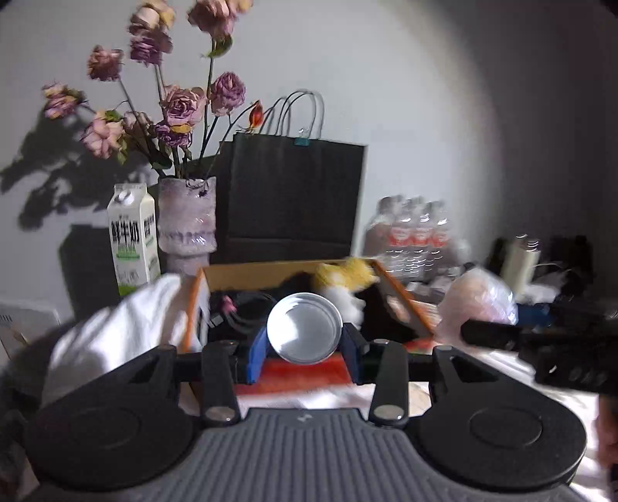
In camera coordinates, the surface at x=363, y=32 has a depth of 50 cm.
As for the surface at x=502, y=357 and the surface at x=466, y=42, the farther away is the surface at x=466, y=42.
The surface at x=244, y=209 appears at a camera distance of 51 cm.
The surface at x=363, y=32 and the surface at x=261, y=175 are 42 cm apart.
The surface at x=477, y=236 and the surface at x=339, y=56 are 62 cm apart.
